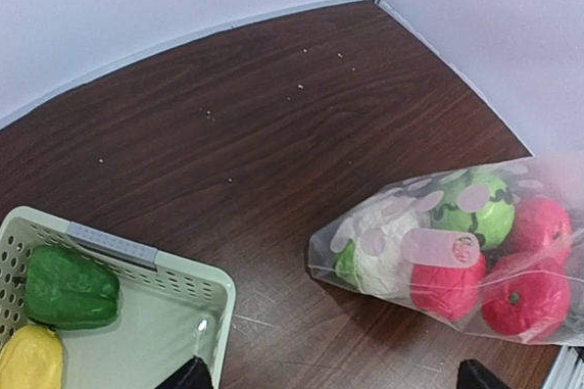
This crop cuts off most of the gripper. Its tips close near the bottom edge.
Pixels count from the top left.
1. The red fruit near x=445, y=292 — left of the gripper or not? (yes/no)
no
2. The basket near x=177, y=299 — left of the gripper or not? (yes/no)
yes
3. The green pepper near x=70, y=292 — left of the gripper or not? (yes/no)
yes
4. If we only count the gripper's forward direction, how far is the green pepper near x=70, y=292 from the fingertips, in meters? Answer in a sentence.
Only counting the approach direction, the green pepper near x=70, y=292 is forward of the fingertip plane by 0.097 meters.
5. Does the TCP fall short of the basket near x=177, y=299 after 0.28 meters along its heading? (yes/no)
no
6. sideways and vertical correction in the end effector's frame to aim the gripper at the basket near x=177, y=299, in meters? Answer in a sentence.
It's 0.144 meters to the left and 0.113 meters down in the gripper's frame.
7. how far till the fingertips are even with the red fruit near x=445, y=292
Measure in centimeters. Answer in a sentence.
The fingertips would draw level with the red fruit near x=445, y=292 after a forward move of 13.4 centimeters.
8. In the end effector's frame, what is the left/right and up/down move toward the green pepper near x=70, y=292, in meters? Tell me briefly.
It's 0.204 meters to the left and 0.063 meters down.
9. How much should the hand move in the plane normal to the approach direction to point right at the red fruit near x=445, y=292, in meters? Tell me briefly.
You'd move 0.086 meters to the right and 0.077 meters down.
